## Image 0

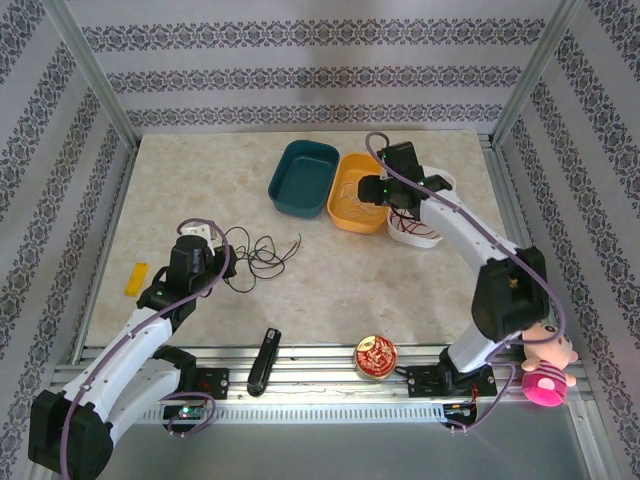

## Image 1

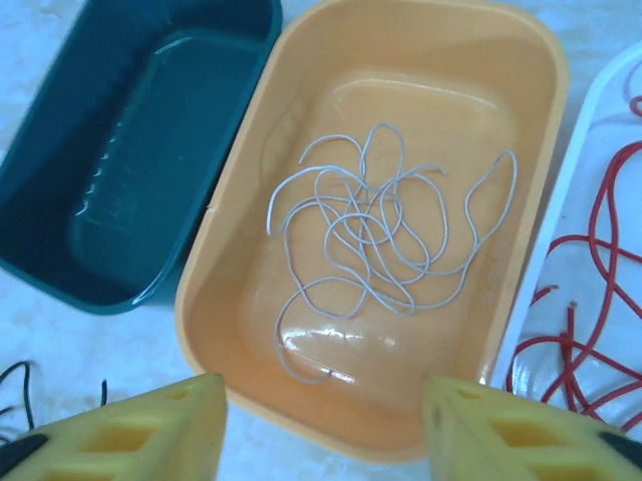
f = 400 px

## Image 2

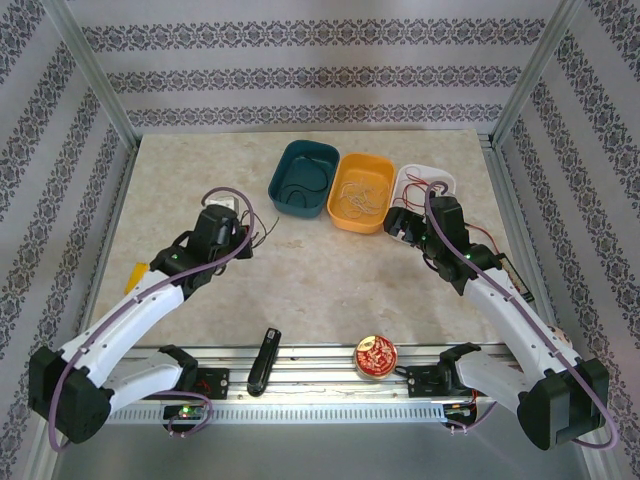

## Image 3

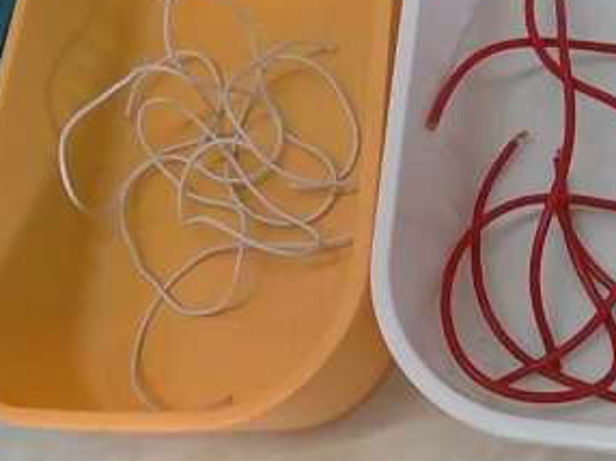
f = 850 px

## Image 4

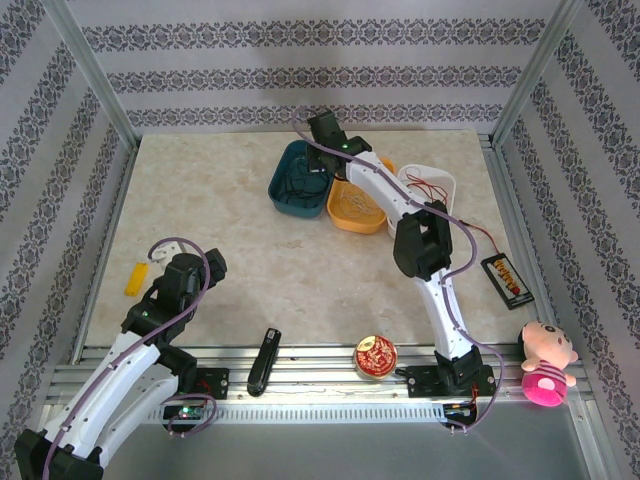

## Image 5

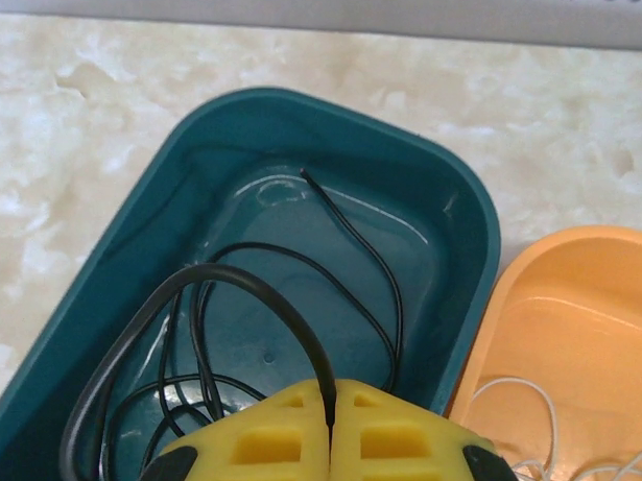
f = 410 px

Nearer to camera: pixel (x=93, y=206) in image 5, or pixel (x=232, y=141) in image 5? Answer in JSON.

{"result": "pixel (x=232, y=141) in image 5"}

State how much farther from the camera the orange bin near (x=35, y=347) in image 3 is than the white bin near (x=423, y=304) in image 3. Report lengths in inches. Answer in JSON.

{"result_in": 3.1}

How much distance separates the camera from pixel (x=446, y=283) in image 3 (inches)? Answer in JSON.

{"result_in": 10.4}

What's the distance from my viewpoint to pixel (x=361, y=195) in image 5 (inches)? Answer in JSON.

{"result_in": 9.6}

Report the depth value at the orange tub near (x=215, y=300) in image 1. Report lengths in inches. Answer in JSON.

{"result_in": 9.5}

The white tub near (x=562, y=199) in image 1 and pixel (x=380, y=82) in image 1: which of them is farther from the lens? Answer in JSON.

{"result": "pixel (x=380, y=82) in image 1"}

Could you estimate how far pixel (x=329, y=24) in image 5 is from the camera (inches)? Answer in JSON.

{"result_in": 11.4}

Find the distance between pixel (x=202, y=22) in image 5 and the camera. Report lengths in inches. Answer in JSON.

{"result_in": 12.1}

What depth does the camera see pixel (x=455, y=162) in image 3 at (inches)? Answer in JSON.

{"result_in": 11.1}

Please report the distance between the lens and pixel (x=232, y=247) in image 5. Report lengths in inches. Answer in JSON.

{"result_in": 9.7}

